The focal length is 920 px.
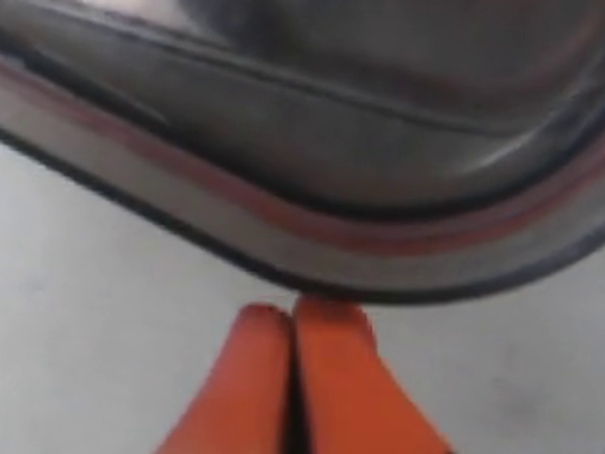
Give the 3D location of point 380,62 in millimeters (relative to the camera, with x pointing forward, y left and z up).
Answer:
(177, -15, 32)

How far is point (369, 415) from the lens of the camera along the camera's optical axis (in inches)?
3.53

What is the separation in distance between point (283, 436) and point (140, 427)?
3.92 inches

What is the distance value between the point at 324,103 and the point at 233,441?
103 millimetres

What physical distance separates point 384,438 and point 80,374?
114mm

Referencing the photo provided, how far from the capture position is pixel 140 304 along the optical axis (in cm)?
18.6

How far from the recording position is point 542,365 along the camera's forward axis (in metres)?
0.173

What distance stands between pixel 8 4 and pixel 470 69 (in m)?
0.096

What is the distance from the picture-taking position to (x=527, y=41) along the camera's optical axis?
172 mm

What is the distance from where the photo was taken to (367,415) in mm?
90

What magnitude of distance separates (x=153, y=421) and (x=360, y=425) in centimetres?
10.5

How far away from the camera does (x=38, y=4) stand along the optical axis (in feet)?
0.614

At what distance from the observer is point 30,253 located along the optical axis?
0.190 meters

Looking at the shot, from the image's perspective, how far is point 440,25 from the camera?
0.176m

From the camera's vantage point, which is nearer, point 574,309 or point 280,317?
point 280,317

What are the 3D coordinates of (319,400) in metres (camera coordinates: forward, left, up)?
(0.093, -0.002, -0.017)

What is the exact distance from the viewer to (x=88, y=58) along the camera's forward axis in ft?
0.609

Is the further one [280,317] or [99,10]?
[99,10]

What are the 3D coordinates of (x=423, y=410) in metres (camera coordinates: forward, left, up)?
(0.177, -0.022, -0.034)

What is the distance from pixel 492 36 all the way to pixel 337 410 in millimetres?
104

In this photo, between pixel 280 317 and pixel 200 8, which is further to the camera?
pixel 200 8
